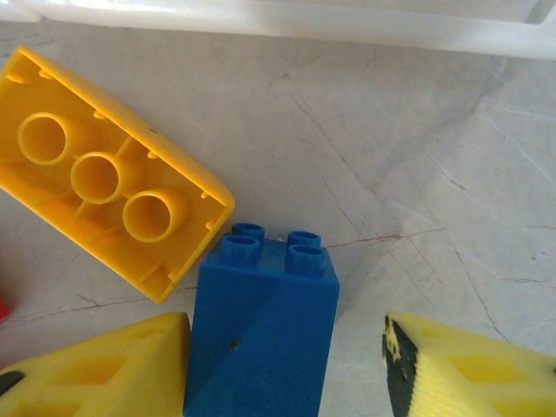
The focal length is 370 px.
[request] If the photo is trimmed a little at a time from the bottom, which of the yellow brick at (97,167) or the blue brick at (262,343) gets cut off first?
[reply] The blue brick
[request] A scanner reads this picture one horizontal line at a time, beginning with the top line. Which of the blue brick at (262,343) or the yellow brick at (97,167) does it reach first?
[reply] The yellow brick
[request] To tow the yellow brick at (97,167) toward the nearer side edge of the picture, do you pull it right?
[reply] No
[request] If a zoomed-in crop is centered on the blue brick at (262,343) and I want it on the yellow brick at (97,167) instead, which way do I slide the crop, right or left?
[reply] Left
